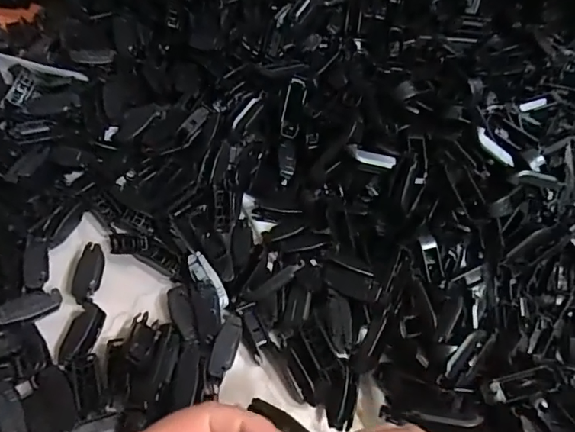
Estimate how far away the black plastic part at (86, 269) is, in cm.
40.1
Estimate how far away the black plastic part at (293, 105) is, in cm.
45.1
